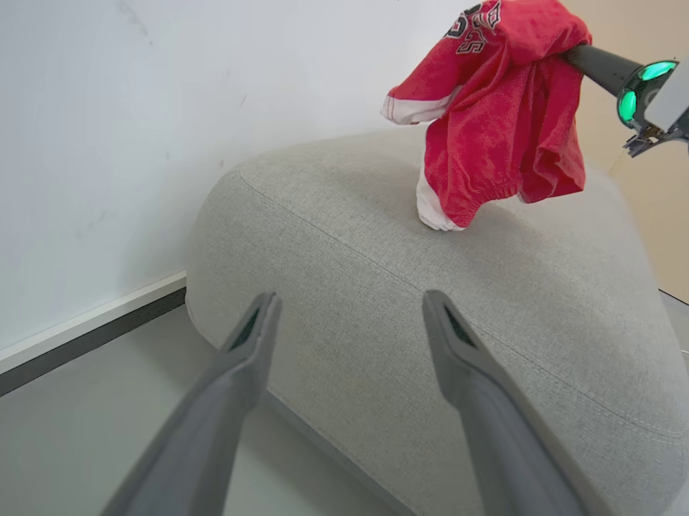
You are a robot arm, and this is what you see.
Question: What distance separates the red clothing at (501, 122) from the camera? Round it.
Answer: 12 inches.

Question: how far away is the seat at (565, 300) from the camera in this shot
Round it.
Answer: 13 inches.

Question: Compute the depth of point (184, 89) in camera coordinates. Round it.
Answer: 16 inches.

Question: Depth estimate for point (341, 133), please. Round it.
Answer: 31 inches.

Question: how far point (259, 34) from the red clothing at (501, 122)
Round it.
Answer: 14 inches.

